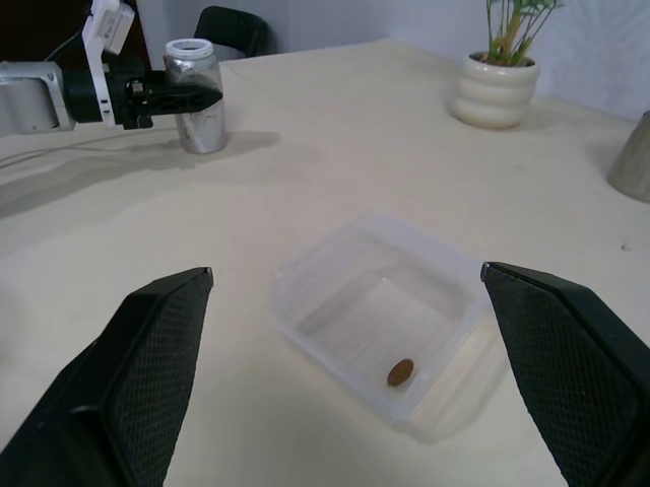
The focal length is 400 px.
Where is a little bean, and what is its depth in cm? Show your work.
Position in the image: (401, 373)
Edge pixels: (388, 386), (412, 361)
Size in pixels = sqrt((412 - 388)^2 + (386 - 361)^2) = 35 px
Real size ≈ 2.1 cm
Depth = focal length * real size / size in pixels = 400 * 2.1 / 35 = 24.0 cm
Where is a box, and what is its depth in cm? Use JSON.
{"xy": [380, 308], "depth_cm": 28.4}
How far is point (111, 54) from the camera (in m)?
0.355
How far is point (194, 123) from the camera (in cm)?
42.2
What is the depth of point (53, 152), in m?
0.456
